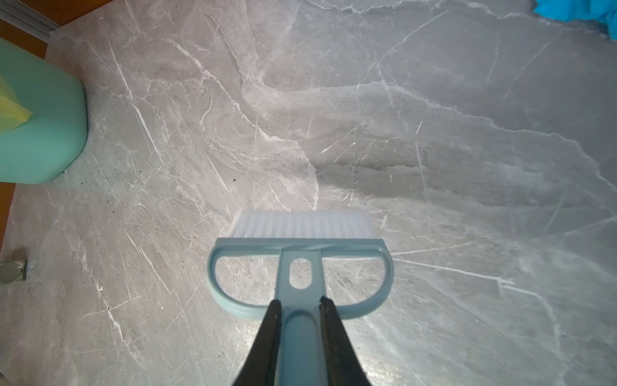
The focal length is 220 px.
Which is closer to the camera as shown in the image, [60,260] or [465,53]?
[465,53]

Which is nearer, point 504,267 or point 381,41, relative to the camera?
point 504,267

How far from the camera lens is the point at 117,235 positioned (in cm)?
33.2

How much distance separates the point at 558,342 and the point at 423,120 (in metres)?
0.170

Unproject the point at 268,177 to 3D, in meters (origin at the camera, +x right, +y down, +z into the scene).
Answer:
(-0.036, -0.009, 0.244)

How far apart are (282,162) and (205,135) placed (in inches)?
4.93

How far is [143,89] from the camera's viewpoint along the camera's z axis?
35.9cm

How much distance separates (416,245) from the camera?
18.1 centimetres

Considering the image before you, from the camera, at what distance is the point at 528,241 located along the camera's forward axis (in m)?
0.155

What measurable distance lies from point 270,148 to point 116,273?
296 mm

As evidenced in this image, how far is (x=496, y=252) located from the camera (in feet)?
0.527

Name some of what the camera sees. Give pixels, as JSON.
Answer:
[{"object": "light blue brush", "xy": [300, 230]}]

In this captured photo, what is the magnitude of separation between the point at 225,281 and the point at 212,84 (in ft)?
0.793

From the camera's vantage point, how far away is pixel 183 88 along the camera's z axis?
1.056 feet

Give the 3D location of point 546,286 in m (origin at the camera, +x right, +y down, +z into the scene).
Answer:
(0.168, 0.064, 0.148)

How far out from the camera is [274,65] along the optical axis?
0.263 metres

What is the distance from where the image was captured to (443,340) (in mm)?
165

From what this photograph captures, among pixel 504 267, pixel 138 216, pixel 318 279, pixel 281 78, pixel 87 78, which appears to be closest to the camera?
pixel 318 279
